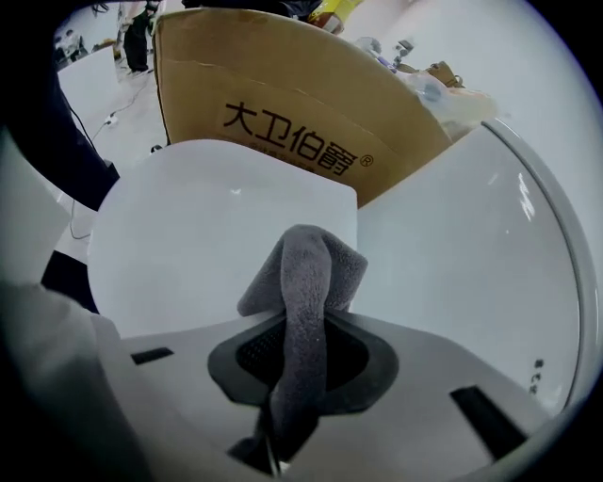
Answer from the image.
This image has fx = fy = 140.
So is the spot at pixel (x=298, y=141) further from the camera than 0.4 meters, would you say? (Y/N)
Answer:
N
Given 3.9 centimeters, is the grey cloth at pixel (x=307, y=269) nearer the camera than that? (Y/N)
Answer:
N
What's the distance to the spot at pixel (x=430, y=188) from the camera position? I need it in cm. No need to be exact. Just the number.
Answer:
15
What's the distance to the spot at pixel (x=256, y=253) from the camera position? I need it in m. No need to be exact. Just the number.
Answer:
0.19
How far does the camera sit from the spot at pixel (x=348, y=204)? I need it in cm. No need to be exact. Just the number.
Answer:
26
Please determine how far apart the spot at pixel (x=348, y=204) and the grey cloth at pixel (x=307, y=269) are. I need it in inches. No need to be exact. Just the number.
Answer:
8
